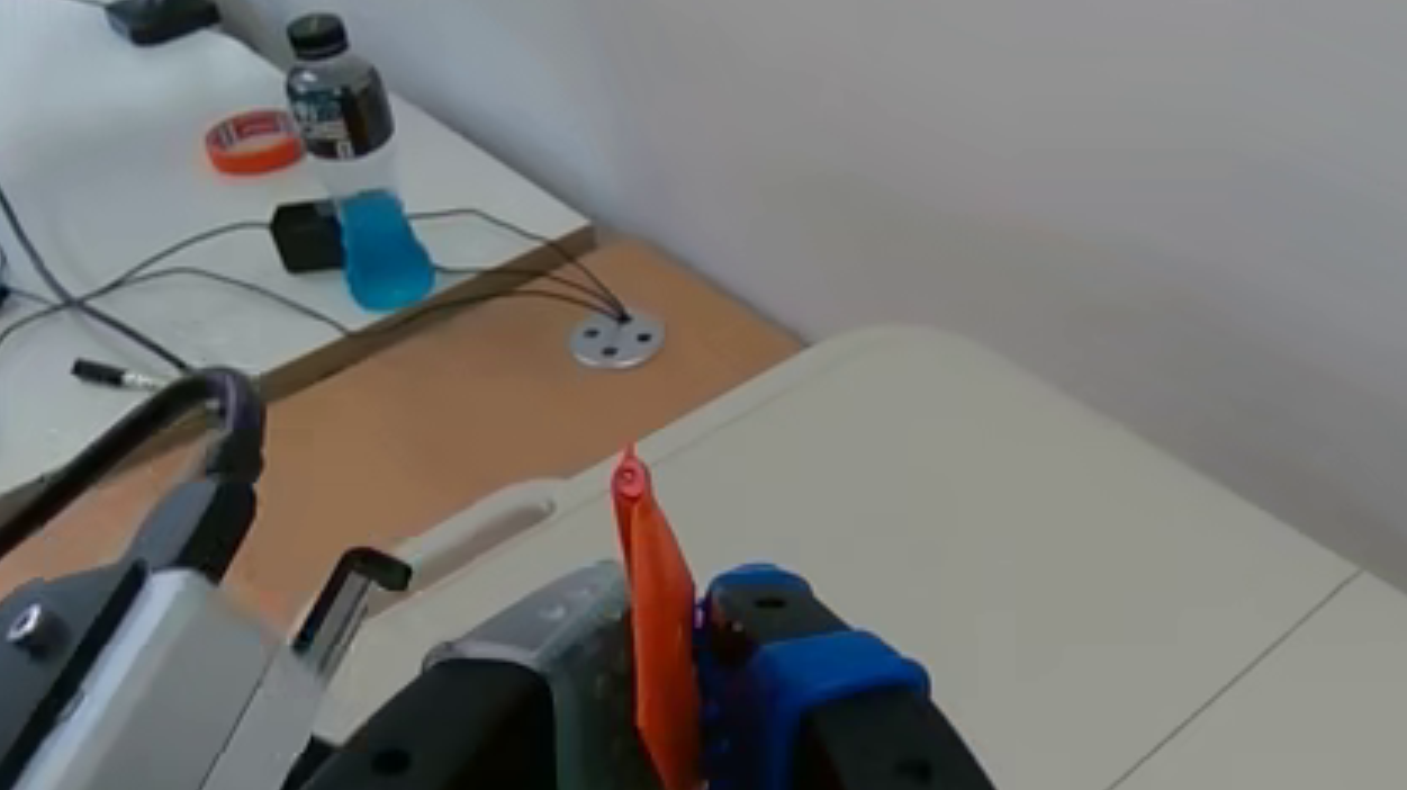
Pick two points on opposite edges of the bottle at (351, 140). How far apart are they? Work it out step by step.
Actual size ~ 22.8 cm
Edge pixels: (310, 14), (406, 306)
Size in pixels = sqrt((406 - 310)**2 + (306 - 14)**2) = 307 px
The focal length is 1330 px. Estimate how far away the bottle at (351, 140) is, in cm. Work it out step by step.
Distance = focal length * actual size / size in pixels = 1330 * 22.8 / 307 = 98.8 cm
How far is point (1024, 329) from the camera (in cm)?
84.1
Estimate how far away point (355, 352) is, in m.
1.039
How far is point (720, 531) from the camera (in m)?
0.578
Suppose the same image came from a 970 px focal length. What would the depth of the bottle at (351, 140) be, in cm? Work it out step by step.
Distance = focal length * actual size / size in pixels = 970 * 22.8 / 307 = 72.0 cm
